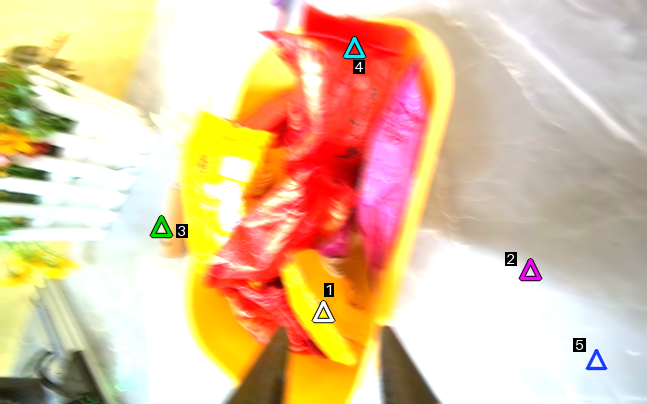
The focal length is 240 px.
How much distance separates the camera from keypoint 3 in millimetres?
337 millimeters

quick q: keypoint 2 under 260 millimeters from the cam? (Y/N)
Y

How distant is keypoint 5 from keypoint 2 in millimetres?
52 millimeters

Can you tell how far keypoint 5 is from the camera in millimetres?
132 millimeters

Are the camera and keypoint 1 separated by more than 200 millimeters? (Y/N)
N

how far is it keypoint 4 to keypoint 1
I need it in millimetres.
126 millimeters

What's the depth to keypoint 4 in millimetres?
122 millimeters

